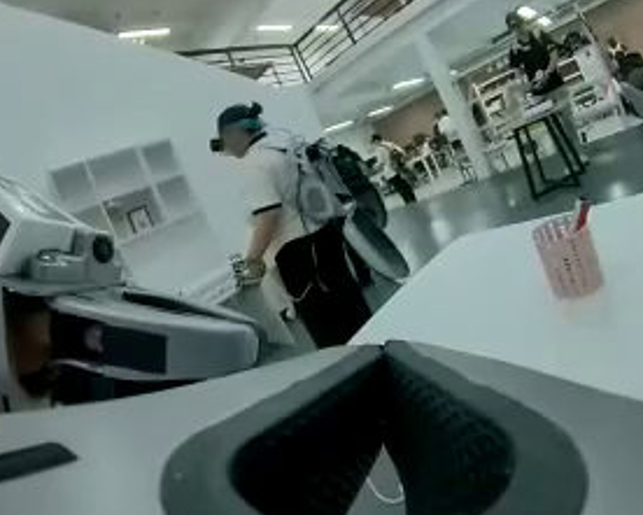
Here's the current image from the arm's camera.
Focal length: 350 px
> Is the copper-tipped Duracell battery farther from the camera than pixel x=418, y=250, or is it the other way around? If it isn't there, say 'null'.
null
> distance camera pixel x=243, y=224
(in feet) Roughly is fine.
11 feet
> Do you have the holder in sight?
yep
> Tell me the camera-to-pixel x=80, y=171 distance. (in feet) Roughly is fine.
8 feet
